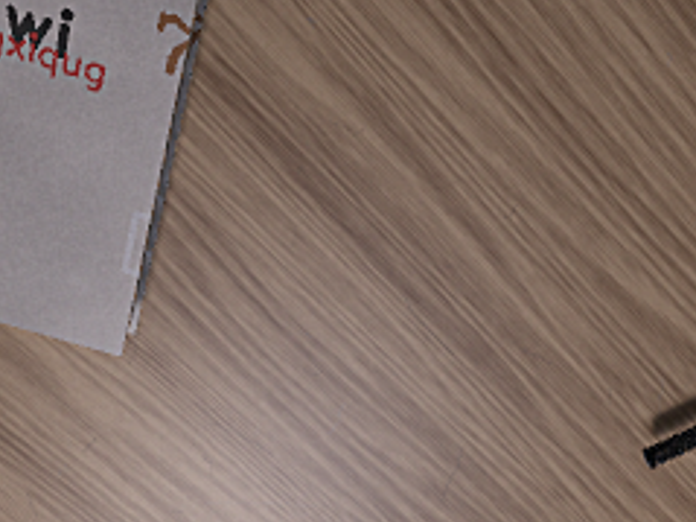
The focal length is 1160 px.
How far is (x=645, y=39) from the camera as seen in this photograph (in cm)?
24.9

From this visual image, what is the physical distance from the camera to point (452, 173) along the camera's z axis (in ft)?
0.873

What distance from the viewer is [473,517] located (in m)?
0.302

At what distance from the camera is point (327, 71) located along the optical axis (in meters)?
0.261

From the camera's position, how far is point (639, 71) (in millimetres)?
252

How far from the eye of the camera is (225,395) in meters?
0.296

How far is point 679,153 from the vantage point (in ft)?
0.845
